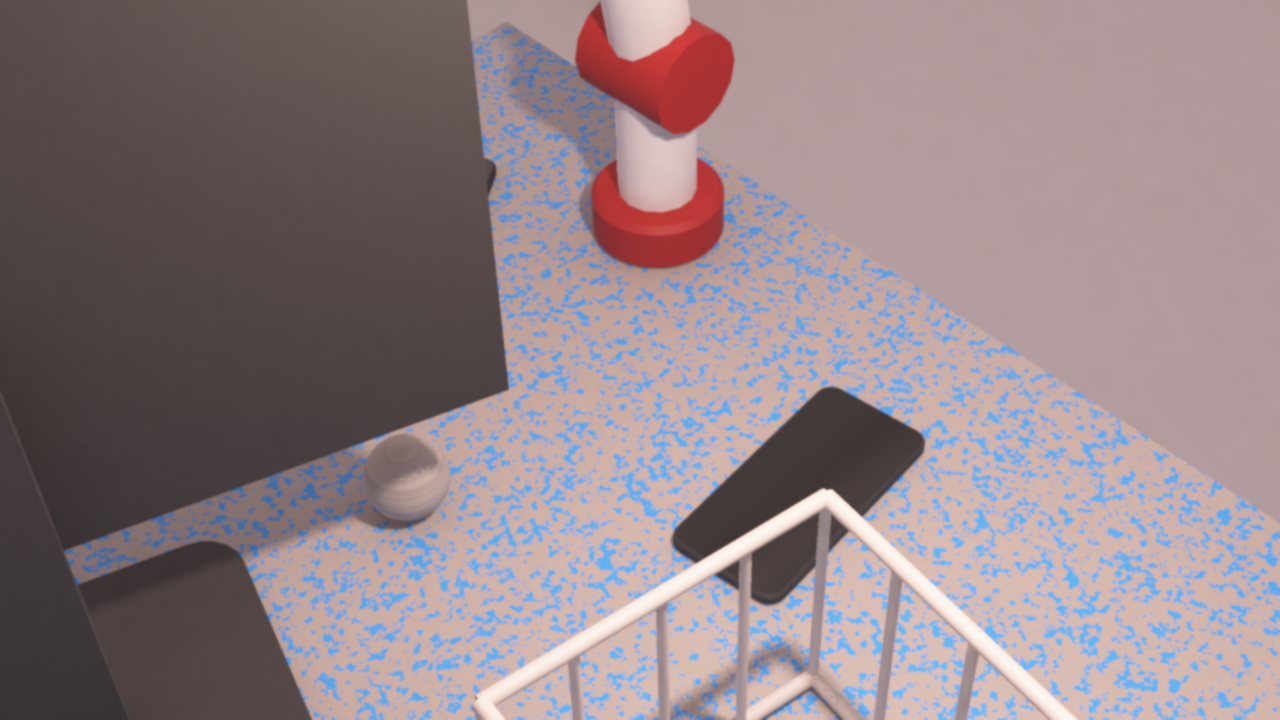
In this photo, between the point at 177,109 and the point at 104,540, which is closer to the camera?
the point at 177,109

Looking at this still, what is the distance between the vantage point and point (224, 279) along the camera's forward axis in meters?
0.772

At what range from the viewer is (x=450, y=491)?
102.8 cm

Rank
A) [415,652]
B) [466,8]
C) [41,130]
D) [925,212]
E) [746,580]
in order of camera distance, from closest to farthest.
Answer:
[41,130] → [466,8] → [746,580] → [415,652] → [925,212]

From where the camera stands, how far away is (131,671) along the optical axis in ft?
3.062

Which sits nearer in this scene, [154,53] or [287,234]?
[154,53]

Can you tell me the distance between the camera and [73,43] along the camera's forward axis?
0.668 metres

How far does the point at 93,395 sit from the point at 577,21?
191.9cm

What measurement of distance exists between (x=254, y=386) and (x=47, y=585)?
0.126 metres

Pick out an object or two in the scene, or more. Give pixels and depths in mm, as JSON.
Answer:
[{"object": "ball", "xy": [406, 476], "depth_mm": 980}]

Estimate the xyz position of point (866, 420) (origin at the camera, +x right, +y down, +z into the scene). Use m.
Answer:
(0.131, 0.035, 1.048)

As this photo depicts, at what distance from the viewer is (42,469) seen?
0.794 m

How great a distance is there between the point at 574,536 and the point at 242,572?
18.1 centimetres

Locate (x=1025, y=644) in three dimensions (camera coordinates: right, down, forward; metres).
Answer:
(0.201, 0.149, 0.944)

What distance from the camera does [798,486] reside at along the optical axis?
101.3 centimetres

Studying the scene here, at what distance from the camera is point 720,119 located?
2.455m

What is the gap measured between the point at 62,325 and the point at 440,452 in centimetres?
28.9

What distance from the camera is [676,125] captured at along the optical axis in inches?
42.41
